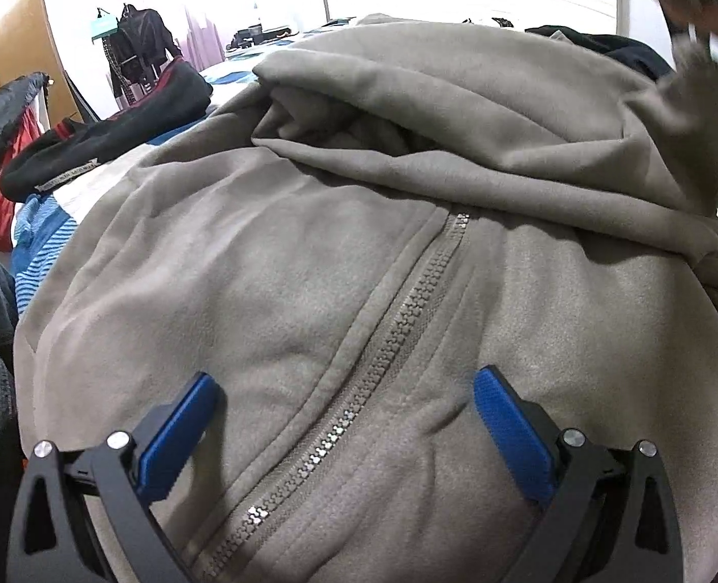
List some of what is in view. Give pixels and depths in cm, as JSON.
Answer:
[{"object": "grey fleece jacket", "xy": [292, 262], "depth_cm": 11.9}]

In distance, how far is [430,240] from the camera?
122mm

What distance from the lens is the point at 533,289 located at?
0.332ft

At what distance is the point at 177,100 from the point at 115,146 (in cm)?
13.1

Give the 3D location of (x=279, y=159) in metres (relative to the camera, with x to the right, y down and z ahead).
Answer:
(-0.048, -0.080, 0.172)

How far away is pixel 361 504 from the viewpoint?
0.246ft

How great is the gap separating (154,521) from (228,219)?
0.126 m

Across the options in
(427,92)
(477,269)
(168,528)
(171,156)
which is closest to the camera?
(168,528)

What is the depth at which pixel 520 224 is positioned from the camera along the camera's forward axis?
0.406 feet

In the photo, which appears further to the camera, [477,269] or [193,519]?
[477,269]

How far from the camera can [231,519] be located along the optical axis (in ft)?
0.235

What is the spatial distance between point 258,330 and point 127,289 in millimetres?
71

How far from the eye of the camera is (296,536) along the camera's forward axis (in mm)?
69

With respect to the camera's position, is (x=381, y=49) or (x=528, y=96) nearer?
(x=528, y=96)

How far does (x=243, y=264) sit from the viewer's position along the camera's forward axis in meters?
0.118

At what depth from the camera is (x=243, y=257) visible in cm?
12.0

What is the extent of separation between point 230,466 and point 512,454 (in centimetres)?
8.2

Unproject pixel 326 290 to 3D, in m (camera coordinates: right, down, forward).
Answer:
(-0.012, 0.000, 0.112)
